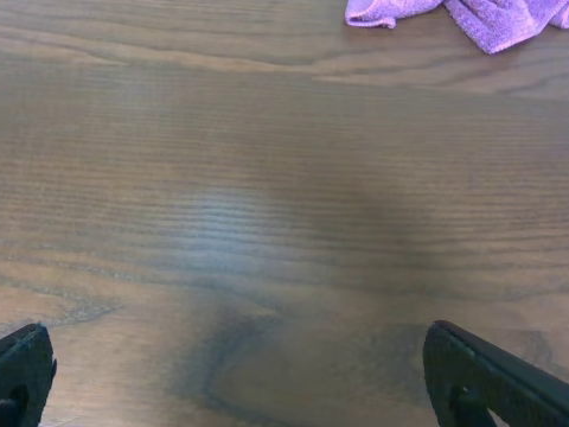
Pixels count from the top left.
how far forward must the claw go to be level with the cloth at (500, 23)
About 273 mm.
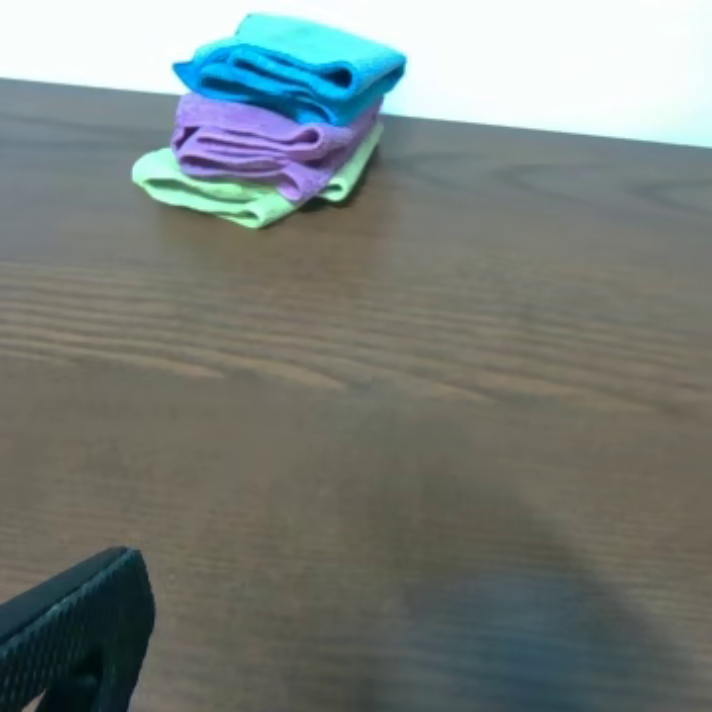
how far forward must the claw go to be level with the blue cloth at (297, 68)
About 367 mm.
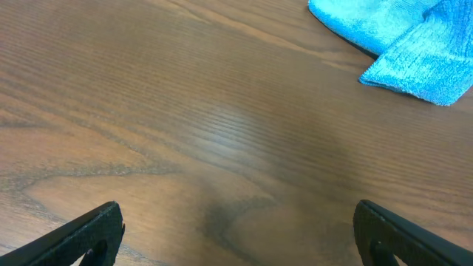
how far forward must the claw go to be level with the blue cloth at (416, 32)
About 230 mm.
